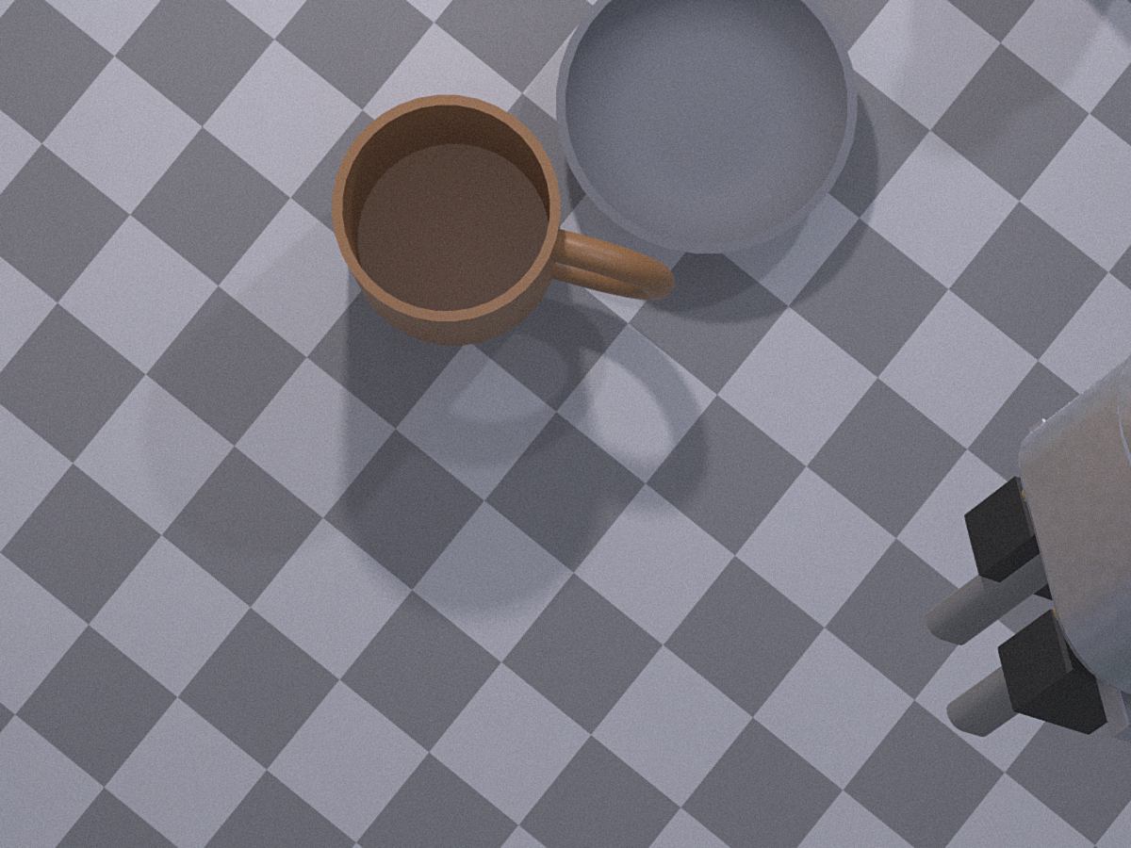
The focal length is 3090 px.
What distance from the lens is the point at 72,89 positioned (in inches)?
38.12

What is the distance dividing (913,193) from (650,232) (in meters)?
0.087

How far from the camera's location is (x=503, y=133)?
2.996 feet

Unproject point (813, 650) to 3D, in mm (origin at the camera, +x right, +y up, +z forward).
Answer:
(77, -70, 958)

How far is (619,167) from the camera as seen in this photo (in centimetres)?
96.0

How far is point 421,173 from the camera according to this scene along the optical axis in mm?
963

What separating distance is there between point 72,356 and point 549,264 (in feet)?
0.525

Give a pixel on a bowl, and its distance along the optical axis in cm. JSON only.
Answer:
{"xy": [706, 117], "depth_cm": 96.5}

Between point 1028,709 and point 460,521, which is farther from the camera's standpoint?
point 460,521

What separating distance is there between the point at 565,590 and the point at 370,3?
194mm

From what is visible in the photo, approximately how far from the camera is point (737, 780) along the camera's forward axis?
0.955 metres

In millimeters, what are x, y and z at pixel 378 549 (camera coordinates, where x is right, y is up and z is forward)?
(-58, -39, 959)

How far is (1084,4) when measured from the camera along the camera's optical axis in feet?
3.188

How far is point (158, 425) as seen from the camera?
3.154 feet

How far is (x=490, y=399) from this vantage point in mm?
962

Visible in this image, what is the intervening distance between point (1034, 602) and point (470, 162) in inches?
8.76

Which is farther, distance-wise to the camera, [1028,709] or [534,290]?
[534,290]
